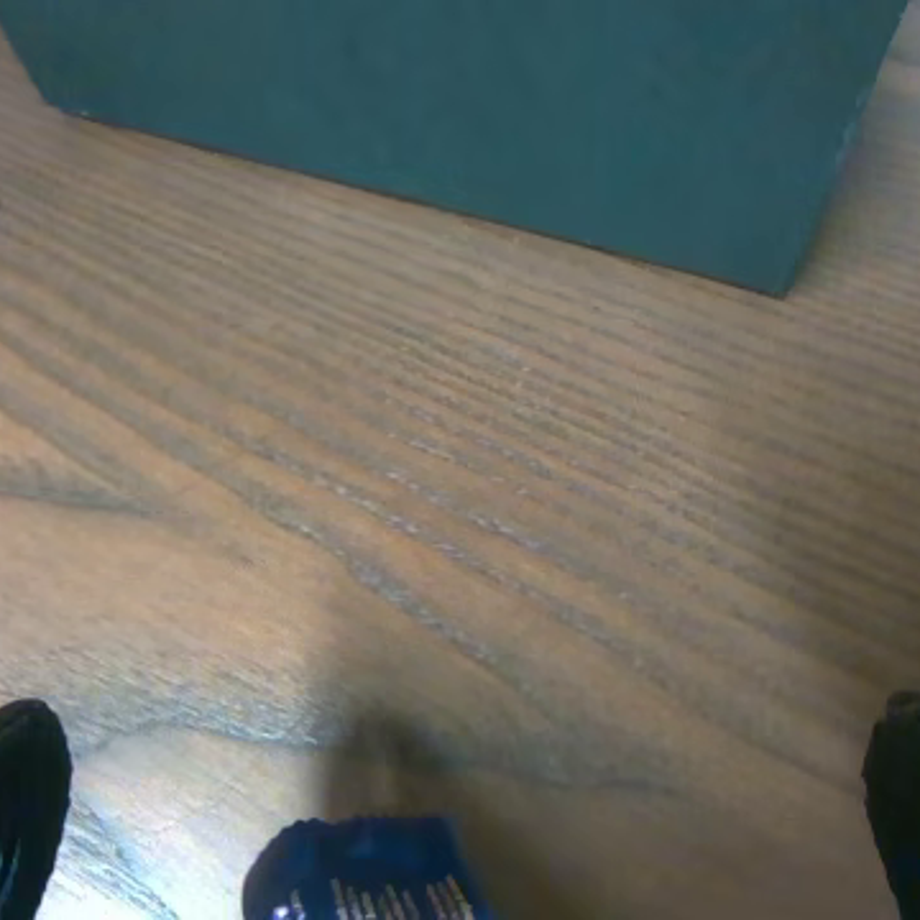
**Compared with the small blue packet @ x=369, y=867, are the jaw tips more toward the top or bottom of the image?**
top

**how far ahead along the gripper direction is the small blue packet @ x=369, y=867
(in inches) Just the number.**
0.5

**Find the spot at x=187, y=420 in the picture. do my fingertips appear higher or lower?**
lower

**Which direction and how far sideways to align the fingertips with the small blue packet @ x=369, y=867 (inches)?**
0.5 left

